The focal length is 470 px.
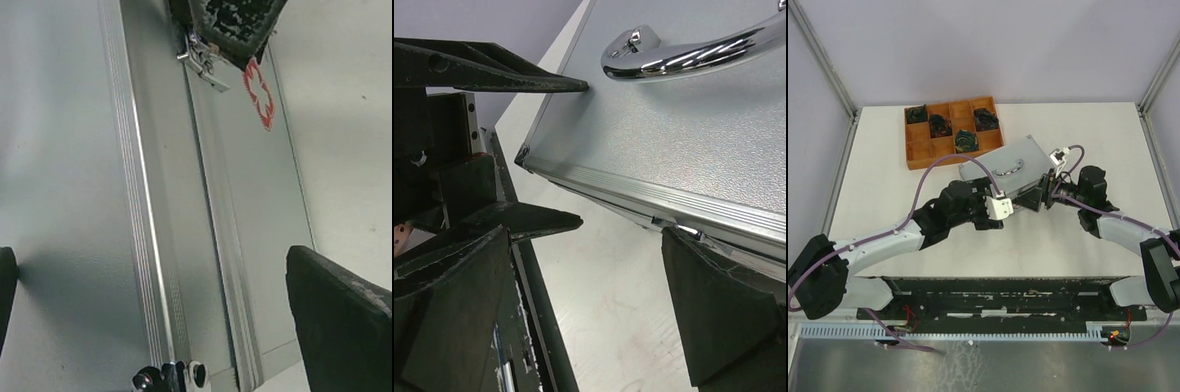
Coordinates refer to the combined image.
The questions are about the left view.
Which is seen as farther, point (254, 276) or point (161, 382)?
point (254, 276)

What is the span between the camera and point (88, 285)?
13.3cm

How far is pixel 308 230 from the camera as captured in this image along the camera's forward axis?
258 mm

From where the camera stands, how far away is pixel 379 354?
0.091 meters

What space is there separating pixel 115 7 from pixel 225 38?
0.042 m

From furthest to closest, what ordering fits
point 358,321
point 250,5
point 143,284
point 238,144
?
point 238,144 > point 250,5 > point 143,284 > point 358,321

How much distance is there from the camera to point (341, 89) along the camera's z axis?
0.864 feet

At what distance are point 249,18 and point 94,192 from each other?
8.2 centimetres

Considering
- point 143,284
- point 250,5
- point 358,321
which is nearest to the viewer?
point 358,321

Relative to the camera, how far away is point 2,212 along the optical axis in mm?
154

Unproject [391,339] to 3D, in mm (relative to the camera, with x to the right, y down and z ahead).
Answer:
(35, 26, 86)

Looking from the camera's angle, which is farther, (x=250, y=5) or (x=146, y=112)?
(x=250, y=5)

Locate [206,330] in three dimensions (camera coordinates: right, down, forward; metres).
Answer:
(0.003, 0.039, 0.136)

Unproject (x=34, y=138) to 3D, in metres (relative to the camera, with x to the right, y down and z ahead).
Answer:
(-0.054, -0.019, 0.152)

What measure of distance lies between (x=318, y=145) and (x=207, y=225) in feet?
0.440

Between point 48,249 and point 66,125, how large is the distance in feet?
0.130

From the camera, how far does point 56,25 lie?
153 mm

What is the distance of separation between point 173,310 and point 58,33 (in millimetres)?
98

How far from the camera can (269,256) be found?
19.9cm

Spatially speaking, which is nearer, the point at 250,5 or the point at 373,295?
the point at 373,295

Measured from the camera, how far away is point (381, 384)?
90mm

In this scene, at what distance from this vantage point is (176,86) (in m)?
0.159

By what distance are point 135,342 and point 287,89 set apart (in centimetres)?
19.8
